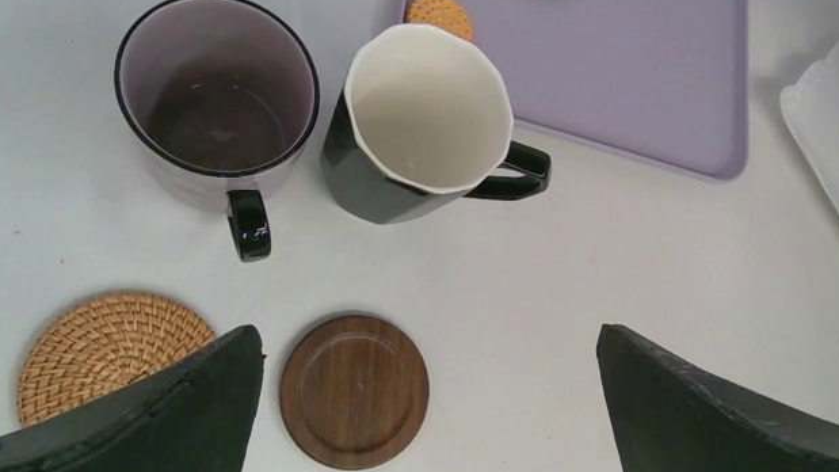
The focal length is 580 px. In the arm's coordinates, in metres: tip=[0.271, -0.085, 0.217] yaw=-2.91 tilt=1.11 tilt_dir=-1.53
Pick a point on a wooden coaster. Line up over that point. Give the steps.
Wooden coaster: at (355, 380)
Spot straight below the gripper: (311, 363)
Gap right in the image ≈ 0.027 m
Gap up in the image ≈ -0.009 m
Image right, in the arm's axes = (cos(yaw), sin(yaw)) = (cos(-2.91), sin(-2.91)) = (-0.973, -0.230)
Image up, in the arm's axes = (-sin(yaw), cos(yaw)) = (0.230, -0.973)
Move = gap right * image right + gap up * image up = 0.027 * (-0.973, -0.230) + (-0.009) * (0.230, -0.973) = (-0.028, 0.003) m
New position = tip + move = (0.271, -0.085) + (-0.028, 0.003) = (0.243, -0.082) m
Length of the move = sqrt((-0.028)^2 + 0.003^2) = 0.028 m
Already lined up (within 0.02 m)? 0.028 >= 0.02, so no
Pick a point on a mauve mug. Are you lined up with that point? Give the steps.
Mauve mug: at (216, 75)
Spot straight below the gripper: (311, 363)
Gap right in the image ≈ -0.062 m
Gap up in the image ≈ 0.159 m
Image right, in the arm's axes = (cos(yaw), sin(yaw)) = (cos(-2.91), sin(-2.91)) = (-0.973, -0.230)
Image up, in the arm's axes = (-sin(yaw), cos(yaw)) = (0.230, -0.973)
Move = gap right * image right + gap up * image up = -0.062 * (-0.973, -0.230) + 0.159 * (0.230, -0.973) = (0.097, -0.140) m
New position = tip + move = (0.271, -0.085) + (0.097, -0.140) = (0.368, -0.225) m
Length of the move = sqrt(0.097^2 + (-0.140)^2) = 0.170 m
Lined up (within 0.02 m)? 0.170 >= 0.02, so no
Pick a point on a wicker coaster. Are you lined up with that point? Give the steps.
Wicker coaster: at (124, 334)
Spot straight below the gripper: (311, 363)
Gap right in the image ≈ -0.098 m
Gap up in the image ≈ 0.015 m
Image right, in the arm's axes = (cos(yaw), sin(yaw)) = (cos(-2.91), sin(-2.91)) = (-0.973, -0.230)
Image up, in the arm's axes = (-sin(yaw), cos(yaw)) = (0.230, -0.973)
Move = gap right * image right + gap up * image up = -0.098 * (-0.973, -0.230) + 0.015 * (0.230, -0.973) = (0.099, 0.008) m
New position = tip + move = (0.271, -0.085) + (0.099, 0.008) = (0.370, -0.077) m
Length of the move = sqrt(0.099^2 + 0.008^2) = 0.099 m
Lined up (within 0.02 m)? 0.099 >= 0.02, so no
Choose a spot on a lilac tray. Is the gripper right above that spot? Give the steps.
Lilac tray: at (618, 54)
Spot straight below the gripper: (311, 363)
Gap right in the image ≈ 0.233 m
Gap up in the image ≈ 0.242 m
Image right, in the arm's axes = (cos(yaw), sin(yaw)) = (cos(-2.91), sin(-2.91)) = (-0.973, -0.230)
Image up, in the arm's axes = (-sin(yaw), cos(yaw)) = (0.230, -0.973)
Move = gap right * image right + gap up * image up = 0.233 * (-0.973, -0.230) + 0.242 * (0.230, -0.973) = (-0.171, -0.289) m
New position = tip + move = (0.271, -0.085) + (-0.171, -0.289) = (0.100, -0.374) m
Length of the move = sqrt((-0.171)^2 + (-0.289)^2) = 0.336 m
Lined up (within 0.02 m)? 0.336 >= 0.02, so no
